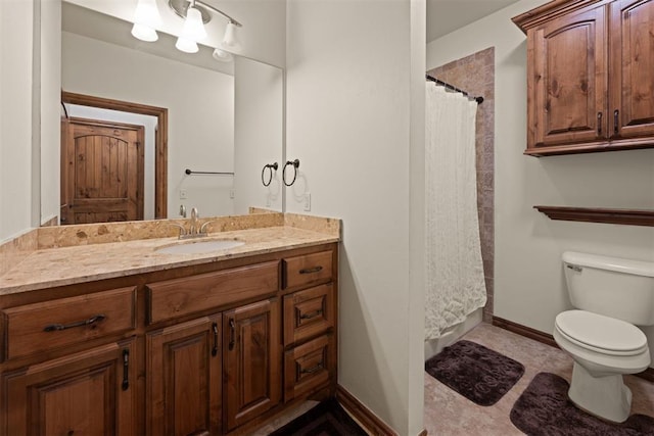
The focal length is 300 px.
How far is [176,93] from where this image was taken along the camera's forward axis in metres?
1.73

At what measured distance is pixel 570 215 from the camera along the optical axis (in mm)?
2043

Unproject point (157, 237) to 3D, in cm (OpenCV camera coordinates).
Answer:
(-91, 10, 164)

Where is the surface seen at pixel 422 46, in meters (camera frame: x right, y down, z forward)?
(0.41, -0.74, 1.31)

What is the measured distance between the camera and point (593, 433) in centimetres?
140

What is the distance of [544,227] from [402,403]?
5.59ft

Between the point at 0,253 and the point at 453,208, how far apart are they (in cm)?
216

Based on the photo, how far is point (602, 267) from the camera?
70.9 inches

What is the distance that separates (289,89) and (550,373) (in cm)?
242

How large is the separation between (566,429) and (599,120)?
1665 millimetres

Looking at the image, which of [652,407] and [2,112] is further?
[652,407]

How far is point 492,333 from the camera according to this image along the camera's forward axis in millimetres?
2385

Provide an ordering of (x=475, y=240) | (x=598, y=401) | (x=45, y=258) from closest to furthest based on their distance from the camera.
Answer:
(x=45, y=258), (x=598, y=401), (x=475, y=240)

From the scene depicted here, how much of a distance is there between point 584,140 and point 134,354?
253 centimetres

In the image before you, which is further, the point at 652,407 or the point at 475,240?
the point at 475,240

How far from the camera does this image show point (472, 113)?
2.30 m

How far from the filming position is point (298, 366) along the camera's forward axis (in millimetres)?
1497

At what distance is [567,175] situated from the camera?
2080 millimetres

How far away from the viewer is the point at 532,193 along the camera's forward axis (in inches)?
88.7

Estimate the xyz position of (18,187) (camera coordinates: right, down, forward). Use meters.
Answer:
(-1.08, -0.11, 1.06)

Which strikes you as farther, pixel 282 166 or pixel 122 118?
pixel 282 166

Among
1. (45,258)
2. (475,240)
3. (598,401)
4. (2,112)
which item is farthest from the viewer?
(475,240)

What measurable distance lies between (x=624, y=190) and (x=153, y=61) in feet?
9.39
